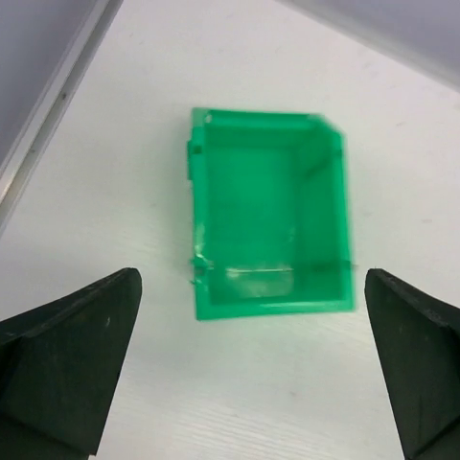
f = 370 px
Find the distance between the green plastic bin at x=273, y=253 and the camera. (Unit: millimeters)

~354mm

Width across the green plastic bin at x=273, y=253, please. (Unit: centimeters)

~11.9cm

